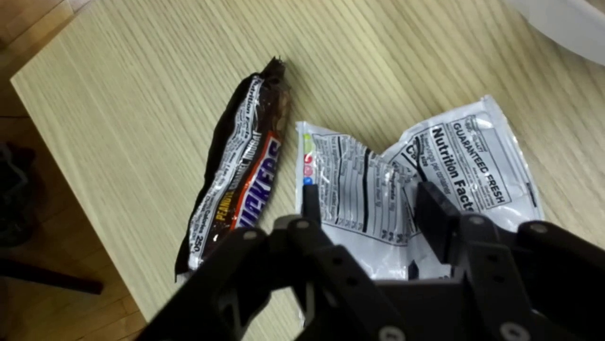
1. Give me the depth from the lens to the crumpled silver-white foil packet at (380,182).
0.170 m
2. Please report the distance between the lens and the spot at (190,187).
0.229 m
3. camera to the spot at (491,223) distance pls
0.126 m
